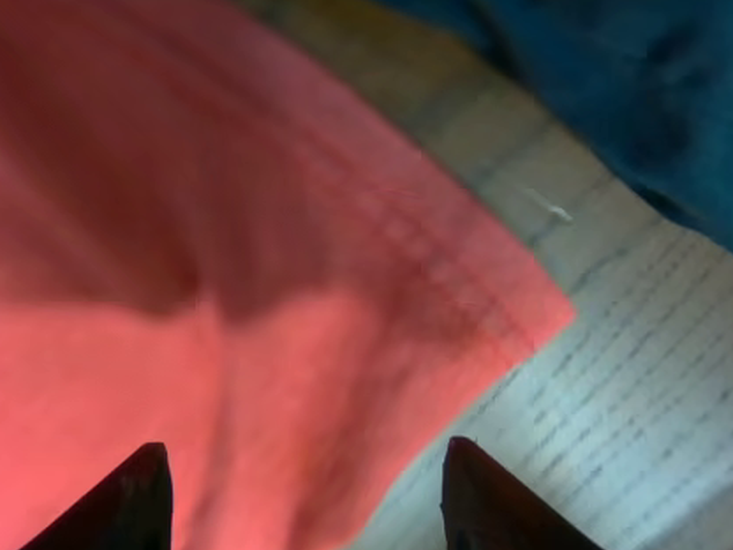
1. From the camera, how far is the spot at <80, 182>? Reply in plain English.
About 115 mm from the camera.
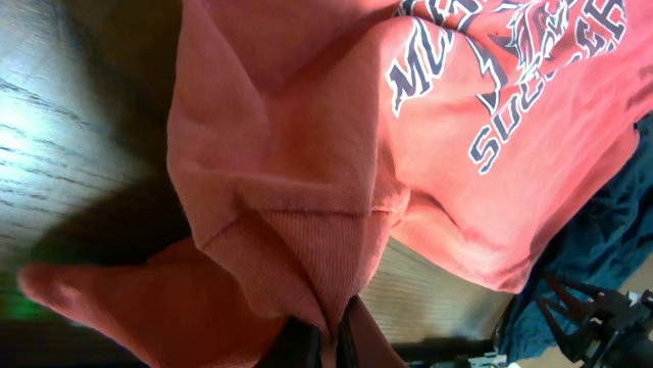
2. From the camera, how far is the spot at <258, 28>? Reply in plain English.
About 153 mm from the camera.
